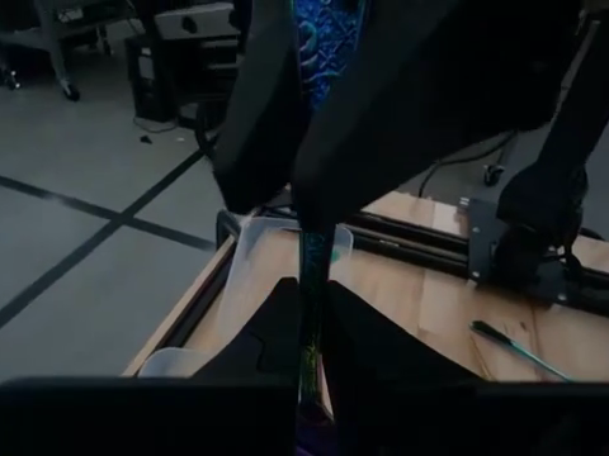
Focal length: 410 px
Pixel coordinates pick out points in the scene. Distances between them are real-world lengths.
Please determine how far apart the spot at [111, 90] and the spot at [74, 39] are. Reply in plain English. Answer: 2.1 feet or so.
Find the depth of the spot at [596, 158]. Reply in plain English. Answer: Its depth is about 9.5 feet.
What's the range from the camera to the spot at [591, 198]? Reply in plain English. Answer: Approximately 8.2 feet.
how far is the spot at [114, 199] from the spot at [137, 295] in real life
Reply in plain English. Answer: 2.4 feet or so.
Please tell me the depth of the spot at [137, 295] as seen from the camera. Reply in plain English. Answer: That's 5.3 feet.
